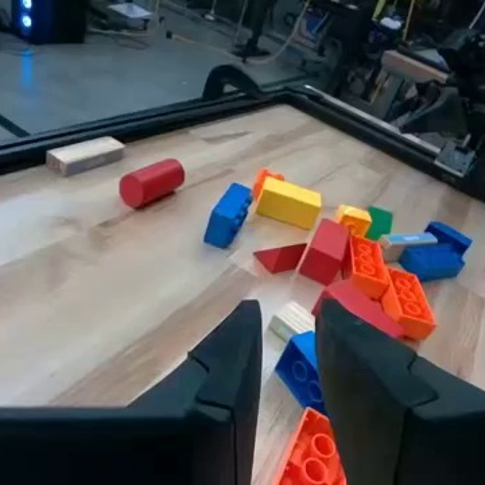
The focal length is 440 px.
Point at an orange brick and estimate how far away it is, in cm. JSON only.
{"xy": [404, 301], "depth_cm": 36.2}
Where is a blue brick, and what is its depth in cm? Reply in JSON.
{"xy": [228, 217], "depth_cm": 36.4}
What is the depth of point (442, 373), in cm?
6.7
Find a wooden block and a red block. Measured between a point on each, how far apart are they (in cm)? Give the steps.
Wooden block: pixel (72, 159), depth ≈ 39.4 cm
Red block: pixel (326, 253), depth ≈ 37.0 cm
Gap in the image plane ≈ 24.1 cm
Depth gap = 39.4 - 37.0 = 2.4 cm
Straight-line distance = sqrt(gap in the image plane^2 + depth gap^2) = sqrt(24.1^2 + 2.4^2) = 24.2 cm
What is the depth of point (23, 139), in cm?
39.9
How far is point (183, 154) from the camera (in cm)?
50.6
